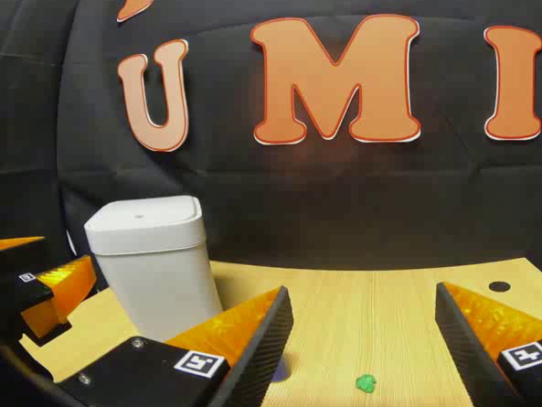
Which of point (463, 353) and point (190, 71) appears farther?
point (190, 71)

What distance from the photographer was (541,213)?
511 mm

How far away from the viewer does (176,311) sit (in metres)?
0.473

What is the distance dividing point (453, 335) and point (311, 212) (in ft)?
1.856

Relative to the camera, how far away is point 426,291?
0.573 meters

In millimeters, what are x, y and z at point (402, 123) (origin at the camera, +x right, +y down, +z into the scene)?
(262, -183, 528)

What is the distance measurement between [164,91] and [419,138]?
60.2 cm

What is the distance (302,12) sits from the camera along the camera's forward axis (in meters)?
0.480

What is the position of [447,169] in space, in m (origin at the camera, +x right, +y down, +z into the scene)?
(0.378, -0.076, 0.548)

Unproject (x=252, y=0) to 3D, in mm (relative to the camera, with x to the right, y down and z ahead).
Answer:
(-75, -478, 490)

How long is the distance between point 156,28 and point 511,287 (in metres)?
1.105

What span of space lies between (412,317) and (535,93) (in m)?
0.620

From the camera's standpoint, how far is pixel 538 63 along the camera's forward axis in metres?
0.368

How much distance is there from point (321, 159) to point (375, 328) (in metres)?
0.405

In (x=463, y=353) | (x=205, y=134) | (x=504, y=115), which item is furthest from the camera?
(x=205, y=134)

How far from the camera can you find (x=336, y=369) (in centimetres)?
39.9

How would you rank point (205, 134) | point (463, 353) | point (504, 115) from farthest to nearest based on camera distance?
point (205, 134)
point (504, 115)
point (463, 353)

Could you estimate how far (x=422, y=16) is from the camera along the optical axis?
0.422 m

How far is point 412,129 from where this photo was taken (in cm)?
52.9

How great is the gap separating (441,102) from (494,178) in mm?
243

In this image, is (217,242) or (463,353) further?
(217,242)

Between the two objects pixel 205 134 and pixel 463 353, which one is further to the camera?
pixel 205 134

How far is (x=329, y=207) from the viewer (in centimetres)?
64.5
